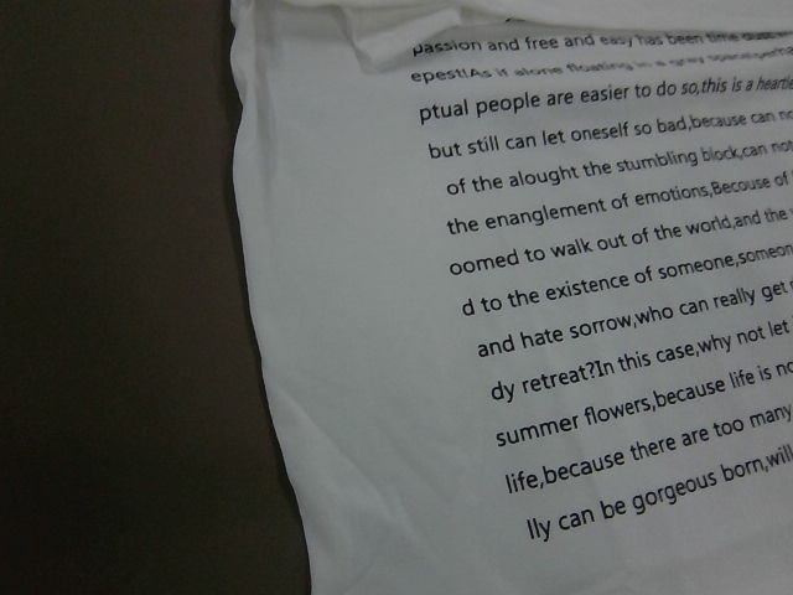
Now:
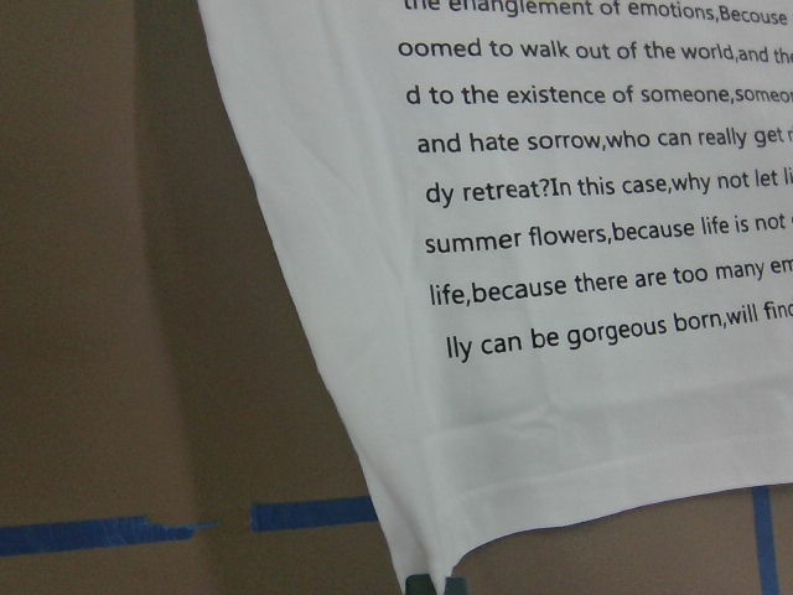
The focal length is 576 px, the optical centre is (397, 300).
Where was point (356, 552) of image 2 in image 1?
out of view
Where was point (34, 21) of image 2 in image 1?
[150, 300]
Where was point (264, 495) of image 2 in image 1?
out of view
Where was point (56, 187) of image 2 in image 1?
[184, 443]
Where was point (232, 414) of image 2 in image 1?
out of view
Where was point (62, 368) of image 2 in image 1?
out of view
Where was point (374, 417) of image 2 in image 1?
out of view
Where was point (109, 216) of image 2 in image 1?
[230, 461]
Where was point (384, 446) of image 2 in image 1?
out of view
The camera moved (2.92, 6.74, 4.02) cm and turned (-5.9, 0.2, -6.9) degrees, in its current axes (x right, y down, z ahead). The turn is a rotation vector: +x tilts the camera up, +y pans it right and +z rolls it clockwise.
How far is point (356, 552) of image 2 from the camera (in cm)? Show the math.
In image 1: out of view, so can't triangulate
Depth: about 22.2 cm
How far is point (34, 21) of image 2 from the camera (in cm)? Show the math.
In image 1: (150, 300)
Lens distortion: small
Without the rotation = (150, 300) rotated by (5.9, -0.2, 6.9) degrees = (151, 210)
Parallax in y = 210 - 21 = 189 px
Pixels from centre = 210 - 300 = -90 px
Depth = (focal length * move down - pixels from centre * move ahead) / parallax = (576 * 6.74 - (-90) * 4.02) / 189 = (3882.24 - (-361.8)) / 189 = 4244.04 / 189 = 22.5 cm
